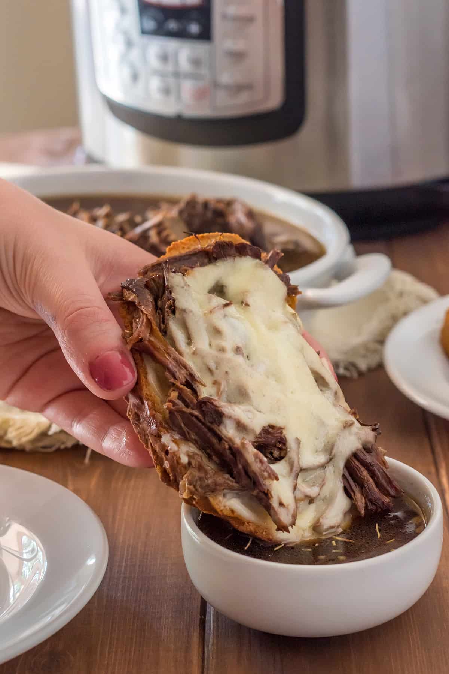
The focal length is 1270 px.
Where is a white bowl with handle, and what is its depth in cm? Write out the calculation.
Pixel: (255, 197)
Edges: (10, 172), (387, 269)
Span in pixels = √((387 - 10)² + (269 - 172)²) = 389 px
Actual span ≈ 24.0 cm
Distance = focal length · actual span / span in pixels = 1270 · 24.0 / 389 = 78.4 cm
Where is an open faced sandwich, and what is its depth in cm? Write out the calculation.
Pixel: (245, 395)
Edges: (159, 260), (328, 535)
Span in pixels = √((328 - 159)² + (535 - 260)²) = 323 px
Actual span ≈ 12.8 cm
Distance = focal length · actual span / span in pixels = 1270 · 12.8 / 323 = 50.3 cm
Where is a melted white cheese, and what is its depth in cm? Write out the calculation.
Pixel: (268, 387)
Edges: (207, 266), (338, 530)
Span in pixels = √((338 - 207)² + (530 - 266)²) = 295 px
Actual span ≈ 11.8 cm
Distance = focal length · actual span / span in pixels = 1270 · 11.8 / 295 = 50.8 cm
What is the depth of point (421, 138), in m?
0.85
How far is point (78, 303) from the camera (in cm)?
52.1
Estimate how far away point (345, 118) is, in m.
0.83
